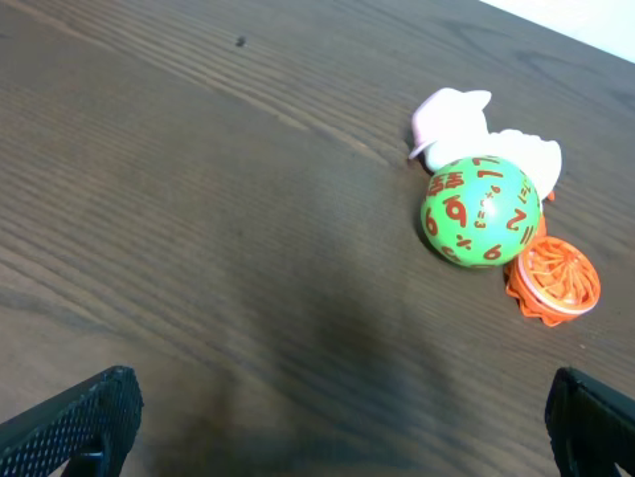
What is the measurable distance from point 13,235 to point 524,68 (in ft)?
1.51

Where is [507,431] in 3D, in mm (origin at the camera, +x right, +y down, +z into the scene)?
(95, 96, 209)

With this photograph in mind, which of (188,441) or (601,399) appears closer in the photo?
(601,399)

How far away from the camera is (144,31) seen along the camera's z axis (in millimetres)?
342

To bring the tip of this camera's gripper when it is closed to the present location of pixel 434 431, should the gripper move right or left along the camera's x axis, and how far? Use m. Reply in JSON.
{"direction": "right", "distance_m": 0.053}

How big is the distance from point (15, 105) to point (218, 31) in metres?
0.17

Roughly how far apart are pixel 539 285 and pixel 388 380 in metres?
0.10

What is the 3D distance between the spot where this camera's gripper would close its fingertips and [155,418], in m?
0.12

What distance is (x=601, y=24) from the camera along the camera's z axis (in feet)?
1.60

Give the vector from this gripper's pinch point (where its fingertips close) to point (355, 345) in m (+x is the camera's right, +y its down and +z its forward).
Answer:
(0.016, 0.021, 0.126)

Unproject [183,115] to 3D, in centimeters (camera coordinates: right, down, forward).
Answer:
(-9.1, -8.3, 29.5)

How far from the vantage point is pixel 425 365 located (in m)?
0.22

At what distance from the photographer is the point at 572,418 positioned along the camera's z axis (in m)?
0.09

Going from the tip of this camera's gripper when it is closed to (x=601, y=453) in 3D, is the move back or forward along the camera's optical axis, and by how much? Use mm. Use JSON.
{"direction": "back", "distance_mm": 18}

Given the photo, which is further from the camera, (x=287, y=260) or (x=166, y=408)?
(x=287, y=260)

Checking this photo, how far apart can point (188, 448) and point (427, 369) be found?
120 millimetres

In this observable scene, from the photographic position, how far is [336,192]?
0.28m

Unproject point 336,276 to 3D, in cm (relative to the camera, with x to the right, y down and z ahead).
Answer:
(1.1, 2.1, 24.4)

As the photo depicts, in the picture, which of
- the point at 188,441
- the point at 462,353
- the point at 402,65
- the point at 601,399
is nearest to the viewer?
the point at 601,399

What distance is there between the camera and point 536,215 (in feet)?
0.73

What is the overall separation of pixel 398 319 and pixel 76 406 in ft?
0.59

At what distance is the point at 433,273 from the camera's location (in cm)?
25.7

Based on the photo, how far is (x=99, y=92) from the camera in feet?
0.96

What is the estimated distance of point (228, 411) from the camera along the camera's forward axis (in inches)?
7.56

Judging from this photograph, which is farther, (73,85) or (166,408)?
(73,85)

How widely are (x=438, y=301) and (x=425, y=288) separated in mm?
11

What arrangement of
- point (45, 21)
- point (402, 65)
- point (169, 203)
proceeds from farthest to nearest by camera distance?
point (402, 65), point (45, 21), point (169, 203)
